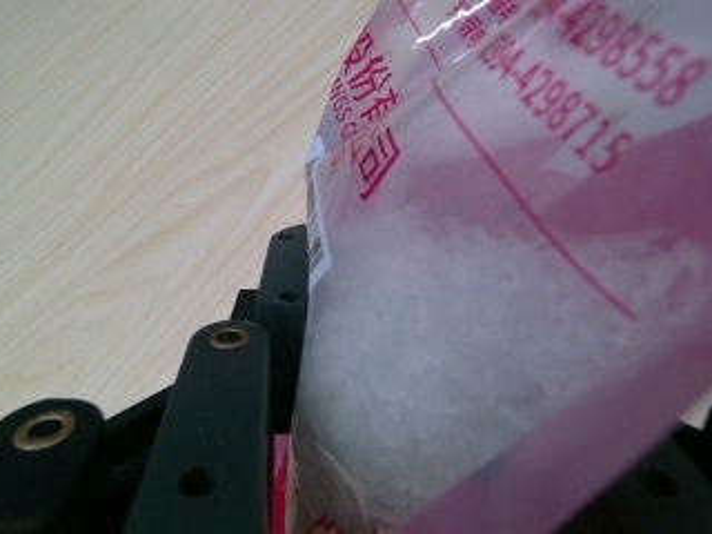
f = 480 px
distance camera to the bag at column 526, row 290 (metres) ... 0.06
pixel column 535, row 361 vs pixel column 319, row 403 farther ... pixel column 319, row 403
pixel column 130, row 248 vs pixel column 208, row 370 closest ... pixel column 208, row 370
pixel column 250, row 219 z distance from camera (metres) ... 0.17
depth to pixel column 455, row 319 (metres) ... 0.07
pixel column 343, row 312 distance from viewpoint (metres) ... 0.08
